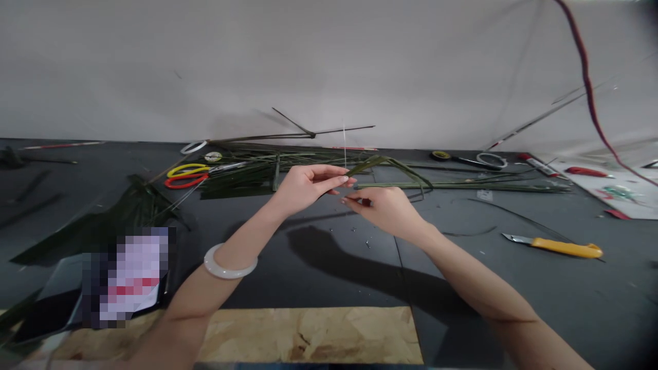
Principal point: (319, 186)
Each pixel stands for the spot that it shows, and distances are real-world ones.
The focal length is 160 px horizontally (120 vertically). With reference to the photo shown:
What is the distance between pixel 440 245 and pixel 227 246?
264 millimetres

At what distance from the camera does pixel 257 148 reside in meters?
0.542

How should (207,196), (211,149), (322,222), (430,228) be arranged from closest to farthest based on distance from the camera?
(430,228), (322,222), (207,196), (211,149)

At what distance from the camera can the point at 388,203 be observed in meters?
0.200

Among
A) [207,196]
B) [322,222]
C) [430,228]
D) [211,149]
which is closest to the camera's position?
[430,228]

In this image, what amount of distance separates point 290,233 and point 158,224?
0.295 m

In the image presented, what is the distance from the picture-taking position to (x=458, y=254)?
205mm

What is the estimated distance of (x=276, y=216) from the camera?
0.197 metres

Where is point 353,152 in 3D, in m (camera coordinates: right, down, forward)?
(0.117, -0.153, 0.553)

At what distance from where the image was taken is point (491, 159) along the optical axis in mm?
570

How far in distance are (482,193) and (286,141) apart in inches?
24.23

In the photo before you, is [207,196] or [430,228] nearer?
[430,228]

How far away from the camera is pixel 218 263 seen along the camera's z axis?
202 mm

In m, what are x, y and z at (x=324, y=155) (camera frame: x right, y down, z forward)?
(0.015, -0.131, 0.515)

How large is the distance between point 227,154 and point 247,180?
0.174 metres

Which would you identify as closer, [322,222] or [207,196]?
[322,222]

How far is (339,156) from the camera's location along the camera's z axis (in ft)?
1.684

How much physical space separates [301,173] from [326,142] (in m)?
0.392

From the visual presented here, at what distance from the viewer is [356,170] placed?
0.718 ft

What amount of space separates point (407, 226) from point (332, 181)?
0.116 meters

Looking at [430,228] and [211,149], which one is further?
[211,149]

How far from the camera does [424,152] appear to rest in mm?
579

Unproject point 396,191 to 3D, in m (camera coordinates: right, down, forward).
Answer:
(0.098, 0.008, 0.206)
